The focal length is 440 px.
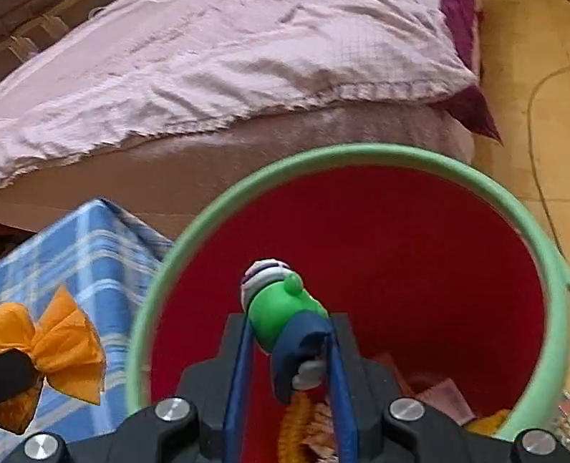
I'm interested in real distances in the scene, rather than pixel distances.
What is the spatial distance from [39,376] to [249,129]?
590mm

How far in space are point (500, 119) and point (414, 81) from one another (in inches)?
31.70

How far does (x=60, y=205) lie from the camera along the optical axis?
113.1 cm

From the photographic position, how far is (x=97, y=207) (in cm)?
44.5

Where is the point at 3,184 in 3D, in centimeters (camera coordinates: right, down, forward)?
(-90.2, -14.4, 119.9)

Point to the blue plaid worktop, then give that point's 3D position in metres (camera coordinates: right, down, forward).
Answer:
(69, 263), at (-0.201, 0.031, 0.377)

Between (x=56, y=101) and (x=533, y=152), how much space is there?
1.412 meters

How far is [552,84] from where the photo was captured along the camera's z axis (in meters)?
1.233

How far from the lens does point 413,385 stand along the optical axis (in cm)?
38.3

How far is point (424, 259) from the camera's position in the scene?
0.304 metres

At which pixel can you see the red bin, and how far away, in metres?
[433,255], 0.297 metres

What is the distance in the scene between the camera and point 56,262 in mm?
388

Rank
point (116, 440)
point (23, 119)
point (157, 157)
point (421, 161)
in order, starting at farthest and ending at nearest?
point (23, 119)
point (157, 157)
point (421, 161)
point (116, 440)

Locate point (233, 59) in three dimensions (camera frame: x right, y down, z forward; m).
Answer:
(-0.092, -0.310, 0.746)

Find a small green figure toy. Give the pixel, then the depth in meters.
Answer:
(281,302), 0.122 meters

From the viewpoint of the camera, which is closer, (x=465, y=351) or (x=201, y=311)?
(x=201, y=311)

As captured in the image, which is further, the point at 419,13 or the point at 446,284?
the point at 419,13

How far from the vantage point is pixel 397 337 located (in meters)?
0.379

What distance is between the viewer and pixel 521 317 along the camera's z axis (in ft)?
0.772

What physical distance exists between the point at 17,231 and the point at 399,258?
1.595m

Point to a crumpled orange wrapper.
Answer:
(47, 348)
